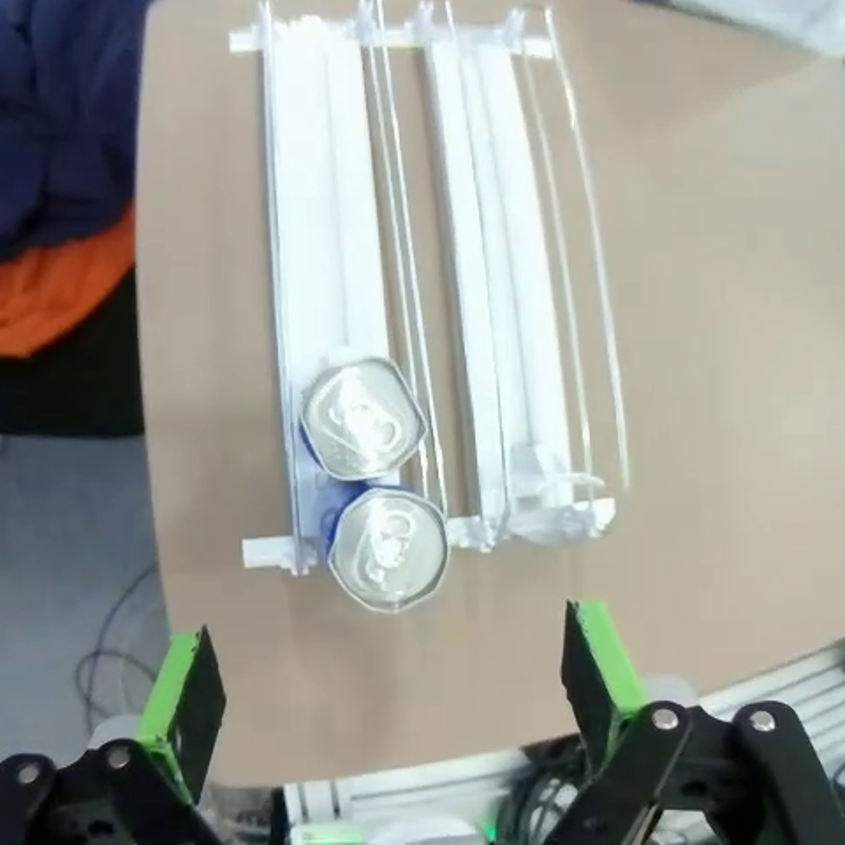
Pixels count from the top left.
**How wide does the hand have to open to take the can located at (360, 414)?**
roughly 4.7 cm

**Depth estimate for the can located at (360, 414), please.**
Estimated at 25.7 cm.

